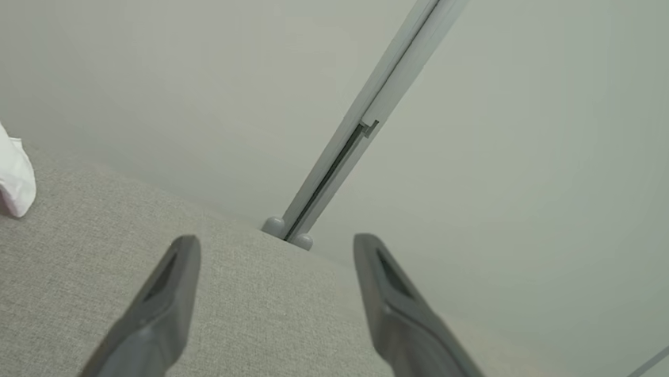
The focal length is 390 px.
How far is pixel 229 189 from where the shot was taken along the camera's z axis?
0.727m

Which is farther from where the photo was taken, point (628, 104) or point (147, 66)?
point (628, 104)

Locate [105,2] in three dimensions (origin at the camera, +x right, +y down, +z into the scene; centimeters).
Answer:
(-34.8, -28.4, 56.3)

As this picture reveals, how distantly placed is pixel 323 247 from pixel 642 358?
894mm

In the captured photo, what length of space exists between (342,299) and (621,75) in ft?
2.120

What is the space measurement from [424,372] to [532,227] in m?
0.849

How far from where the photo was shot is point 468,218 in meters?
0.801

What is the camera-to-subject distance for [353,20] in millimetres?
635

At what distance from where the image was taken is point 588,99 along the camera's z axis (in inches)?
28.66

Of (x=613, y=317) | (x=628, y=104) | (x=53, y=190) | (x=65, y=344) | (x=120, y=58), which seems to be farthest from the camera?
(x=613, y=317)

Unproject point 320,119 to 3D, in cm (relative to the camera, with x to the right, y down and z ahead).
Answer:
(-2.6, -12.0, 69.5)

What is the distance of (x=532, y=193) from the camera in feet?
2.601

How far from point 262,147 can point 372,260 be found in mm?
631

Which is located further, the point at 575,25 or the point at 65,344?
the point at 575,25

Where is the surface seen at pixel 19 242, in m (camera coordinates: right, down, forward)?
(-0.212, 0.035, 0.232)

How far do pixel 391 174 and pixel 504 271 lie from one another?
35.1 centimetres

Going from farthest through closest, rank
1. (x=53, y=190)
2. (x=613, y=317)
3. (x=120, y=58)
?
(x=613, y=317) > (x=120, y=58) > (x=53, y=190)

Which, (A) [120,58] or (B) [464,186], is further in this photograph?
(B) [464,186]

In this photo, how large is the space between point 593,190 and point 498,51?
34.8 cm

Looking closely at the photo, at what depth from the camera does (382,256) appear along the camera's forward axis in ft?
0.306

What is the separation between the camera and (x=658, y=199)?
82.4 cm

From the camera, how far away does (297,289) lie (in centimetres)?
37.3

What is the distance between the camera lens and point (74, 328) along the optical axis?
0.667 feet
